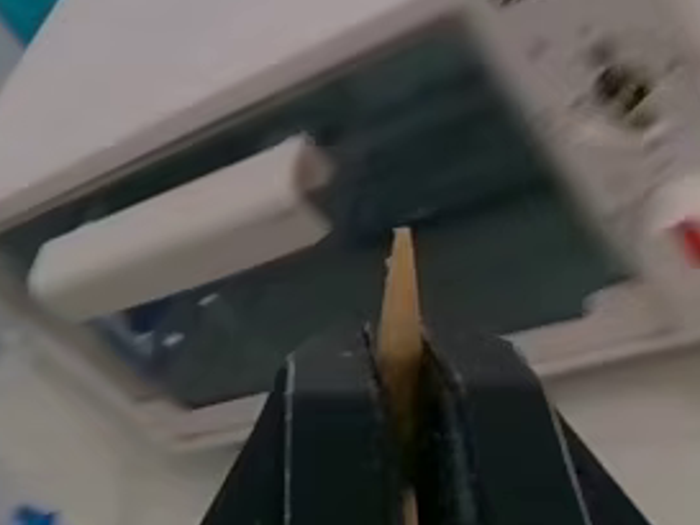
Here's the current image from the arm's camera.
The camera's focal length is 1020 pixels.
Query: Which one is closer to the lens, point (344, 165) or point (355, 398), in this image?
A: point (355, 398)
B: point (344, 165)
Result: A
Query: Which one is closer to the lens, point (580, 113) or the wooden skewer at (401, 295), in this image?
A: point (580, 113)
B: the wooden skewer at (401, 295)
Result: B
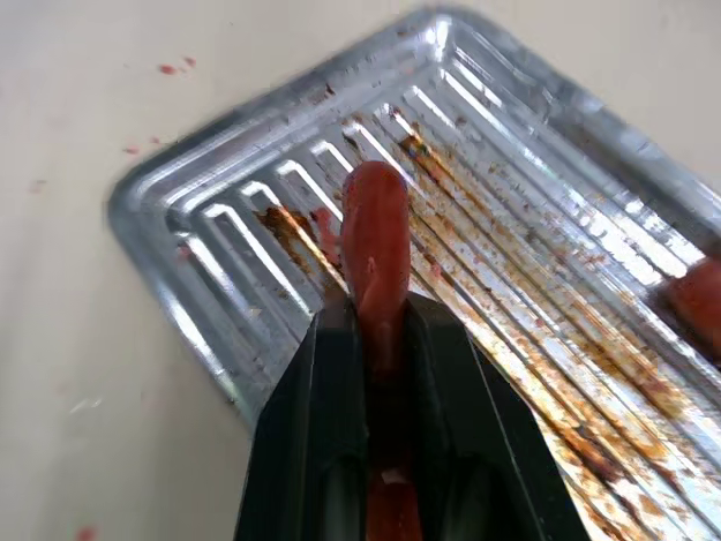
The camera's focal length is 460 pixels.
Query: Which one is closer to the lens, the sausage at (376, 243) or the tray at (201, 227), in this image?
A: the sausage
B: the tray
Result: A
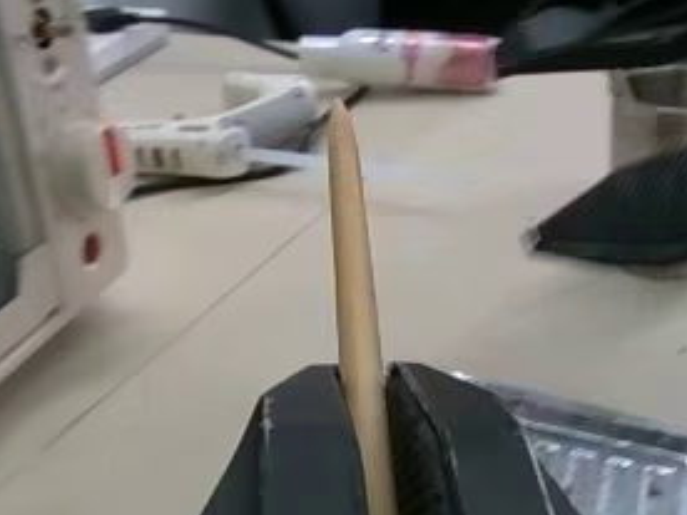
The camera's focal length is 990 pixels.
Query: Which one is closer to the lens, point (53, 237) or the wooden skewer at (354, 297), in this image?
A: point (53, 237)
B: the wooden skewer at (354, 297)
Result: B
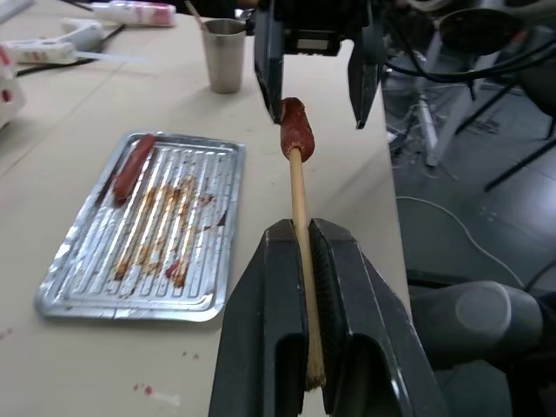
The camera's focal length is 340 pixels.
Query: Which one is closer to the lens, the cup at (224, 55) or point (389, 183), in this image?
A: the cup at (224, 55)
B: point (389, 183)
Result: B
